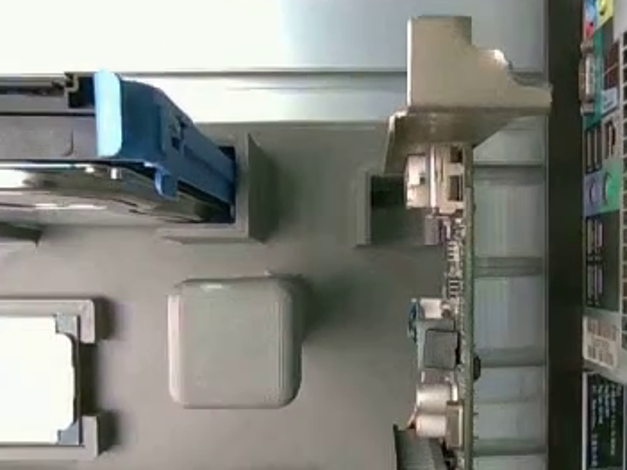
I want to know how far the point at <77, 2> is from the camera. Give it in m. 0.317 meters
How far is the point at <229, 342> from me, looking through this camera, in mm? 159 millimeters
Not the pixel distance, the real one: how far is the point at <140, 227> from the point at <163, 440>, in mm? 90 millimeters
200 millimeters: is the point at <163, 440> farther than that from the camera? yes
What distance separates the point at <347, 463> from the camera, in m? 0.295 meters
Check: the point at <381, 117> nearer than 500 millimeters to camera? yes
